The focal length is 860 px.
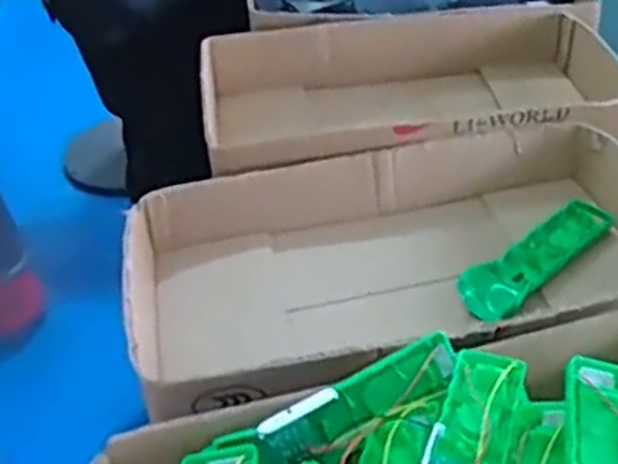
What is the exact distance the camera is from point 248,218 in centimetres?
77.6

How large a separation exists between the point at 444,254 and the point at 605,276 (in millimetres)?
138

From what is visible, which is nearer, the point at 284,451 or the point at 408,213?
the point at 284,451

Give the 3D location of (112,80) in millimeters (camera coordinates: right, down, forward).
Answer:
(-271, -215, 1233)

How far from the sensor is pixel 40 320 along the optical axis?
5.802 ft

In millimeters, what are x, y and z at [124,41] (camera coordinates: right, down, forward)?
(-243, -255, 1165)

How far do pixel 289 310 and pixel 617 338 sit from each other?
0.264 meters

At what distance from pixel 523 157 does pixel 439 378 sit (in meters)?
0.312

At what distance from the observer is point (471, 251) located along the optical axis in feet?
2.402

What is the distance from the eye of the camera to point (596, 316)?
586mm

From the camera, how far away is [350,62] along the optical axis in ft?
3.216

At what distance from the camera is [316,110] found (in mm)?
1001

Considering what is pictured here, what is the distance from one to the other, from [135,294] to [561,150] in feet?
1.331

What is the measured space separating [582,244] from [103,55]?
0.741 meters

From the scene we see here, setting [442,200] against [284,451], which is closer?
[284,451]

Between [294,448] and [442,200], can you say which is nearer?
[294,448]

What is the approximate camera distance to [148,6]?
1.134 metres

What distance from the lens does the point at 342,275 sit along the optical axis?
739 millimetres

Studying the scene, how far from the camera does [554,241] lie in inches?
27.79

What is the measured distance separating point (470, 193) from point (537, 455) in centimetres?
36.9

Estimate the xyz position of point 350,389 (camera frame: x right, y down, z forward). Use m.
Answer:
(0.027, 0.096, 0.542)
